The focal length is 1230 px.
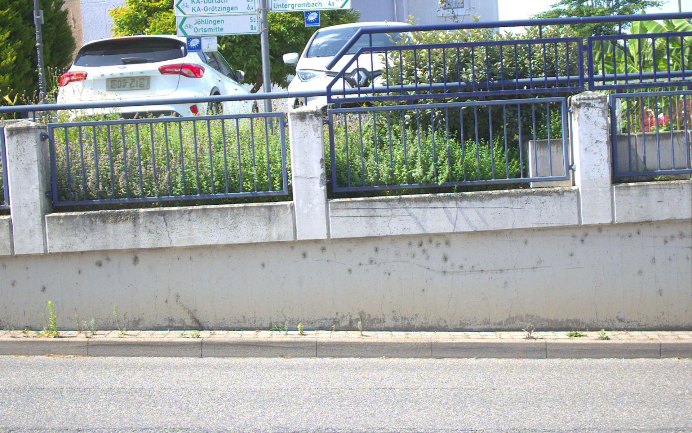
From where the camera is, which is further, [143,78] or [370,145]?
[143,78]

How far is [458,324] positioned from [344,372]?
4.90ft

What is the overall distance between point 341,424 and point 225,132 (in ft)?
16.3

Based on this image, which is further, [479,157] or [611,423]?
[479,157]

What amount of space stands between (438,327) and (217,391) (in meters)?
2.85

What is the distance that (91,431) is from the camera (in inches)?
301

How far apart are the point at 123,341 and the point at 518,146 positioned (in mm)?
4181

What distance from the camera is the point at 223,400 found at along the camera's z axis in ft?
29.0

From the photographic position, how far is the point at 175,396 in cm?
895

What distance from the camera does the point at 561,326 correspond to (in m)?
11.2

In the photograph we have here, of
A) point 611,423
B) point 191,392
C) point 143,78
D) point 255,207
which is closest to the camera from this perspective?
point 611,423

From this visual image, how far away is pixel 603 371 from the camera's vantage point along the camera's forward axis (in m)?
10.2

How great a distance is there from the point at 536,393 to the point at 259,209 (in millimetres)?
3165

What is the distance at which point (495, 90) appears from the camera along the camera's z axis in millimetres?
11411

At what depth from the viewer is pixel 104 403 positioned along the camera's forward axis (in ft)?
28.2

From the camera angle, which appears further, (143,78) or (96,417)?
(143,78)

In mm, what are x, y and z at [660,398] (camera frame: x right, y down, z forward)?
(2303, 1346, 8974)

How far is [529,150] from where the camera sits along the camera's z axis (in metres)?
11.4

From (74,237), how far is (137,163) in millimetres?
917

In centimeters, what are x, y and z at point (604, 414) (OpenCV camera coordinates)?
(176, 135, 833)

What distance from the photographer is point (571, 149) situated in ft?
37.3

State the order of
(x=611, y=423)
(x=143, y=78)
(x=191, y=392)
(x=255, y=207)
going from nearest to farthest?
1. (x=611, y=423)
2. (x=191, y=392)
3. (x=255, y=207)
4. (x=143, y=78)

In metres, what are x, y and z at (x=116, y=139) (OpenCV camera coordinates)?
(-2.27, -0.72, 12.34)
